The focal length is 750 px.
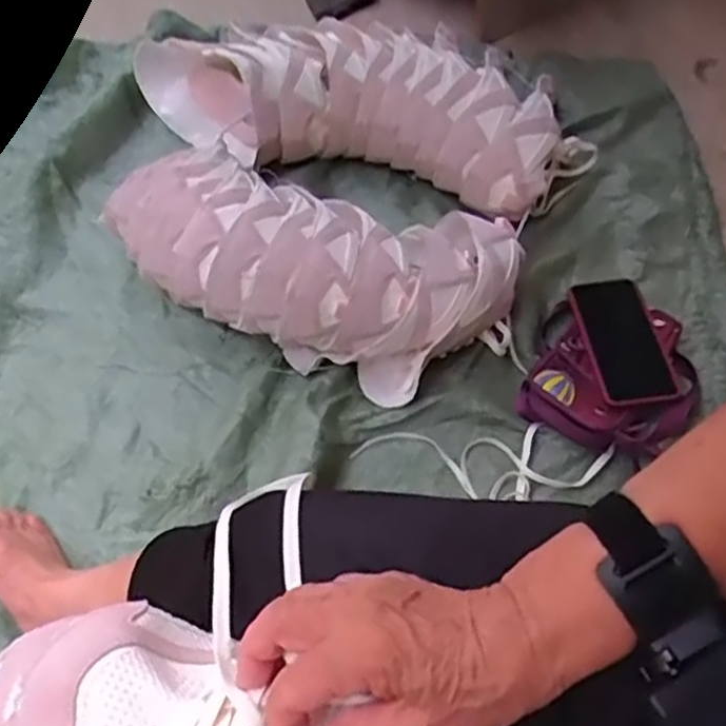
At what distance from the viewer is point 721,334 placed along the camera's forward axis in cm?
86.7

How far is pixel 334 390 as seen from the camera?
816mm

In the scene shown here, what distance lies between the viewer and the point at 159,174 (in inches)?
31.76

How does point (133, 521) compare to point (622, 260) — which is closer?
point (133, 521)

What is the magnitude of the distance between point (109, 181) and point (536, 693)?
88.3cm

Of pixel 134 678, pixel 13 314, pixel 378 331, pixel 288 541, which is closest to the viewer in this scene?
pixel 134 678

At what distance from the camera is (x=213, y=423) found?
81.3 centimetres

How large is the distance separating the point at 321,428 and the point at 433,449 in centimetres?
13.2

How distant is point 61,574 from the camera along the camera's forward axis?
26.43 inches

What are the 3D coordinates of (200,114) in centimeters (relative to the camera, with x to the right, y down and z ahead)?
(-21.4, -32.7, 98.5)

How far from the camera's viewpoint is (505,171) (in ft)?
2.875

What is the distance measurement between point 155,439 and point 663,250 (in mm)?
654

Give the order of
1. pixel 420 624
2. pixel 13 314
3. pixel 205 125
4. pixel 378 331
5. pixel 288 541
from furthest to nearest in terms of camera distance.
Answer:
pixel 205 125 > pixel 13 314 > pixel 378 331 > pixel 288 541 > pixel 420 624

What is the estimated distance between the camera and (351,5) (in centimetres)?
118.2

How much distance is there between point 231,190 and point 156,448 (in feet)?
0.948

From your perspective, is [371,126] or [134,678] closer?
[134,678]

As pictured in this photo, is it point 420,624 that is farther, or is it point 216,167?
point 216,167

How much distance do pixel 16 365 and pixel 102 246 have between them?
0.604ft

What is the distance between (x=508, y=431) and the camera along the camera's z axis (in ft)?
2.675

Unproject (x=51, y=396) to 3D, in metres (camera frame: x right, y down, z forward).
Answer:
(-0.350, 0.038, 0.840)

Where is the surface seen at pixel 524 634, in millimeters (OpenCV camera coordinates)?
(63, 107, 294)

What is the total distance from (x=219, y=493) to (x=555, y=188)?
576 mm

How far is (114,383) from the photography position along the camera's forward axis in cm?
84.5
